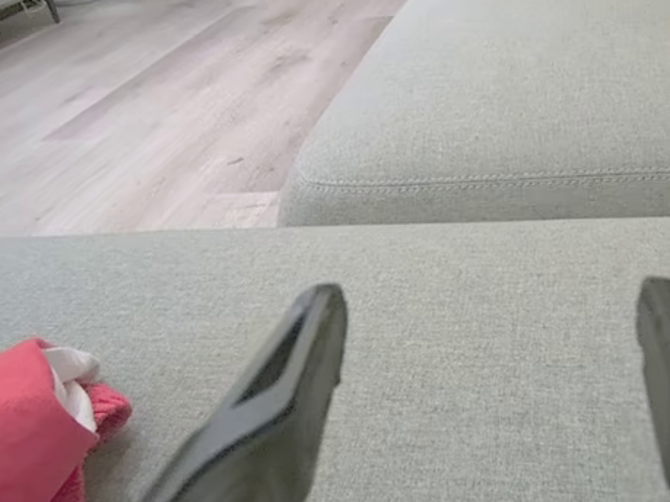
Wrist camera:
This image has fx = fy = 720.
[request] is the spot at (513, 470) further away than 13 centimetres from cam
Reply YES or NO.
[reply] YES.
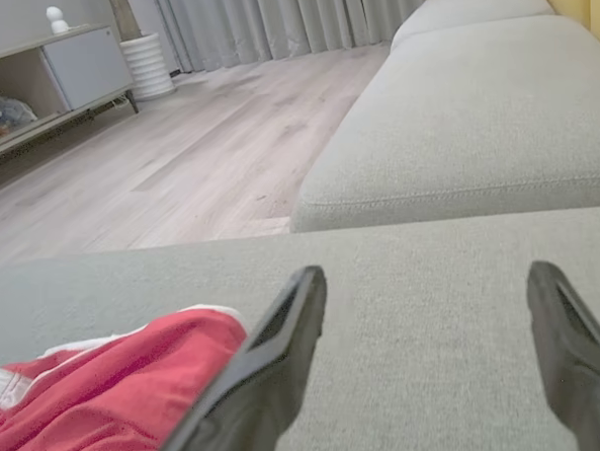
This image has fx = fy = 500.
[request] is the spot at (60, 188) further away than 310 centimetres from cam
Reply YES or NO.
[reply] NO.
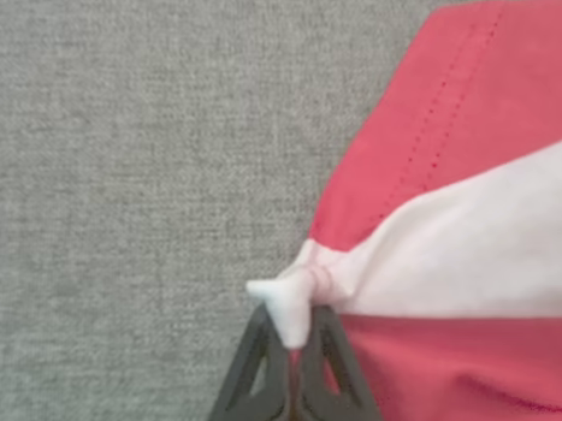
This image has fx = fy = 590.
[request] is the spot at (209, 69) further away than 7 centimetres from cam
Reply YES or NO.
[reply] YES.
